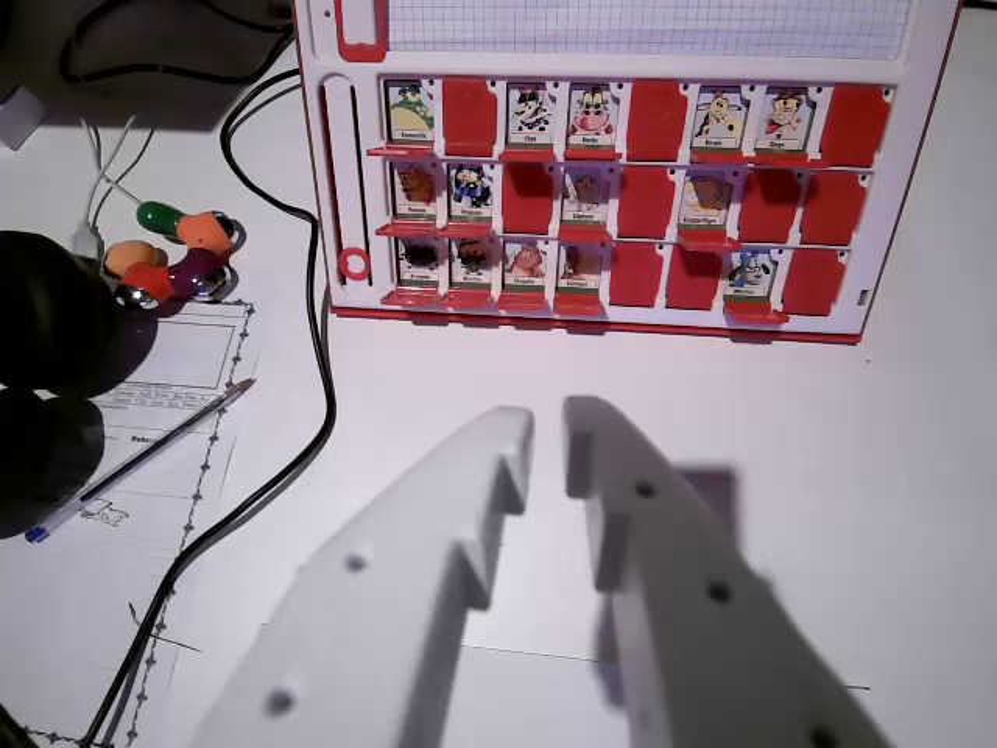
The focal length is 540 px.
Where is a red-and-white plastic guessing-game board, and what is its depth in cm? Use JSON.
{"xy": [623, 172], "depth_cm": 28.0}
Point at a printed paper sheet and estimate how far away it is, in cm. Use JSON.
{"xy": [172, 405], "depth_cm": 31.9}
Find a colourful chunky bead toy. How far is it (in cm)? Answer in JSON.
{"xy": [195, 271], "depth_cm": 33.0}
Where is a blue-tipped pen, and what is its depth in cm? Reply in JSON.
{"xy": [139, 458], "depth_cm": 30.8}
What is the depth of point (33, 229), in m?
0.369
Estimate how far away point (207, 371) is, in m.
0.326
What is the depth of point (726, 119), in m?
0.266
